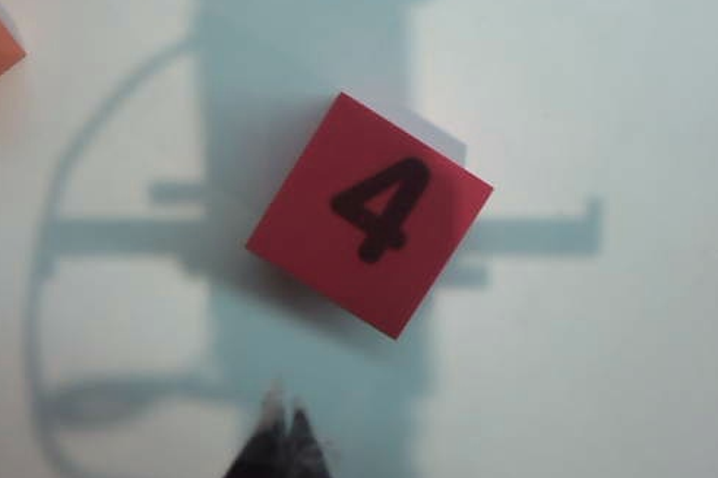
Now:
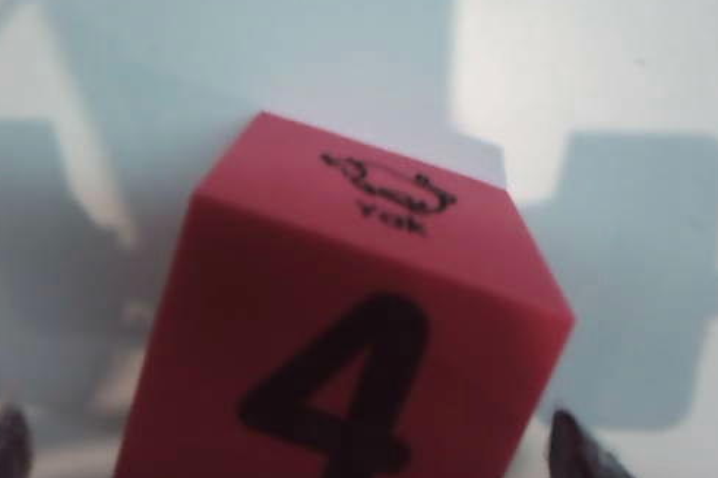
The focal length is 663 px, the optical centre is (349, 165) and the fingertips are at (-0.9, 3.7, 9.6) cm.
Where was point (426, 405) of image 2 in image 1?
[419, 217]
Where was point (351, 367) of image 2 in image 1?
[389, 191]
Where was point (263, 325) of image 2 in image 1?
[354, 161]
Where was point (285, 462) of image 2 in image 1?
[345, 235]
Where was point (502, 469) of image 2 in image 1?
[444, 262]
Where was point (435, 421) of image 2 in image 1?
[421, 226]
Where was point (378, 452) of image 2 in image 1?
[391, 237]
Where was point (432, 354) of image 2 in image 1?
[428, 192]
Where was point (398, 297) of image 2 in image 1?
[419, 161]
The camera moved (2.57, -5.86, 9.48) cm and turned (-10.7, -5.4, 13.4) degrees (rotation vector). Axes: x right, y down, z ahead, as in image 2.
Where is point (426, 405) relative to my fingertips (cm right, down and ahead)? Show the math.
In image 1: (419, 217)
Lens distortion: small
Corrected for the turn = (419, 217) rotated by (10.7, 5.4, -13.4) degrees = (479, 68)
Parallax in y = 68 − 405 = -337 px
Pixels from centre = 68 − 165 = -97 px
Depth = (focal length × move down − pixels from centre × move ahead) / parallax = (663 × (-5.86) − (-97) × 9.48) / (-337) = (-3885.18 − (-919.56)) / (-337) = -2965.62 / (-337) = 8.8 cm
Right of the camera = (x − centre x) × depth / focal length = (426 − 349) × 8.8 / 663 = 1.0 cm
Down from the camera = (y − centre y) × depth / focal length = (405 − 165) × 8.8 / 663 = 3.2 cm
Offset = (right, down, depth) − fingertips = (1.0, 3.2, 8.8) − (-0.9, 3.7, 9.6) = (1.9, -0.5, -0.8) cm
Between the fingers? yes
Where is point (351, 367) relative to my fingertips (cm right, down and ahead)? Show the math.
In image 1: (389, 191)
Lens distortion: small
Corrected for the turn = (389, 191) rotated by (10.7, 5.4, -13.4) degrees = (443, 49)
Parallax in y = 49 − 367 = -318 px
Pixels from centre = 49 − 165 = -116 px
Depth = (focal length × move down − pixels from centre × move ahead) / parallax = (663 × (-5.86) − (-116) × 9.48) / (-318) = (-3885.18 − (-1099.68)) / (-318) = -2785.5 / (-318) = 8.8 cm
Right of the camera = (x − centre x) × depth / focal length = (351 − 349) × 8.8 / 663 = 0.0 cm
Down from the camera = (y − centre y) × depth / focal length = (367 − 165) × 8.8 / 663 = 2.7 cm
Offset = (right, down, depth) − fingertips = (0.0, 2.7, 8.8) − (-0.9, 3.7, 9.6) = (0.9, -1.0, -0.8) cm
Between the fingers? maybe
